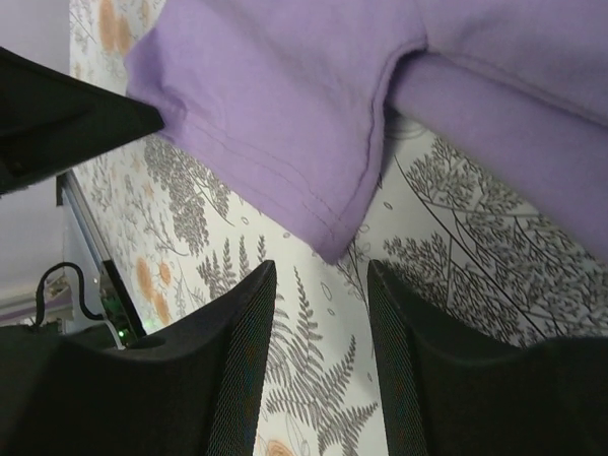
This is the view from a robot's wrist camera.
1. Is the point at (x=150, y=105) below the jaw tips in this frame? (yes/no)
no
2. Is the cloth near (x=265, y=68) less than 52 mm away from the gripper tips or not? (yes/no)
no
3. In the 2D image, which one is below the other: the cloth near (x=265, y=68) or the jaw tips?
the jaw tips
